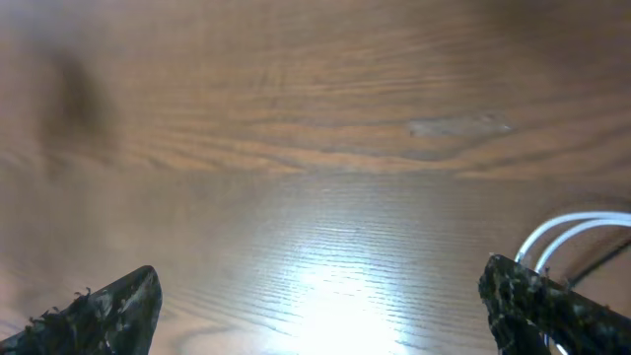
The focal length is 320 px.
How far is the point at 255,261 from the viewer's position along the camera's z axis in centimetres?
35.0

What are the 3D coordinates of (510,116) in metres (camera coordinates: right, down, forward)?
(0.167, -0.050, 0.268)

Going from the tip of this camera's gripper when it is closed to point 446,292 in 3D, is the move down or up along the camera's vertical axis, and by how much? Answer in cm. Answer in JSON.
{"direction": "down", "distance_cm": 7.1}

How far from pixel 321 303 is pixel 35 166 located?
45.6 centimetres

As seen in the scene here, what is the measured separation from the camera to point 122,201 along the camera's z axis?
0.41 m

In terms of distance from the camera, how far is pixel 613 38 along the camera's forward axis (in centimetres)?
24.5

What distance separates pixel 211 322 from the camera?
37.0cm

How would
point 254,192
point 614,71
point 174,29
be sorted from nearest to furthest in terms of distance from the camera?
point 614,71 < point 254,192 < point 174,29

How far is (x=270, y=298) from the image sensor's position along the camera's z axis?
0.34 meters

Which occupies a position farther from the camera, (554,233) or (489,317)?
(554,233)

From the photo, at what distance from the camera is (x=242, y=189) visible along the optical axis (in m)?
0.35

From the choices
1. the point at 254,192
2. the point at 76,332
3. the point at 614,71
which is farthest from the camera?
the point at 254,192

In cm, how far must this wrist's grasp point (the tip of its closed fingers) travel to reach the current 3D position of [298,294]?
25.6

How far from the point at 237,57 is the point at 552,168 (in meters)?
0.32

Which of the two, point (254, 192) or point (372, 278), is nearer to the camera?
point (372, 278)

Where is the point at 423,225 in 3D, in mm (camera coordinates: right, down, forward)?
(102, 45, 293)

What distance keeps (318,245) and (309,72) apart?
6.90 inches

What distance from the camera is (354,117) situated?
31.0cm

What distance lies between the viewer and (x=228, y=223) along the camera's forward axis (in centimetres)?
35.9

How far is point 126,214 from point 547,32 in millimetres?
484

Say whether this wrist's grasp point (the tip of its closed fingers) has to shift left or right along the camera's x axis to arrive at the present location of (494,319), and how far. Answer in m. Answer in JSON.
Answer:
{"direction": "right", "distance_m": 0.046}

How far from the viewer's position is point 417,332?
297 millimetres

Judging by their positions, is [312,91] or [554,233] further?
[312,91]

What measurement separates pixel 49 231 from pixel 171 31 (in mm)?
336

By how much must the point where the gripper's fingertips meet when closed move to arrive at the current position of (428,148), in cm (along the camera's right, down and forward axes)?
(10.5, -6.0, 19.5)

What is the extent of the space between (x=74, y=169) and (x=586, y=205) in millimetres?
575

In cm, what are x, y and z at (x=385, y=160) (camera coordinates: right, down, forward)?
(6.9, -1.5, 30.2)
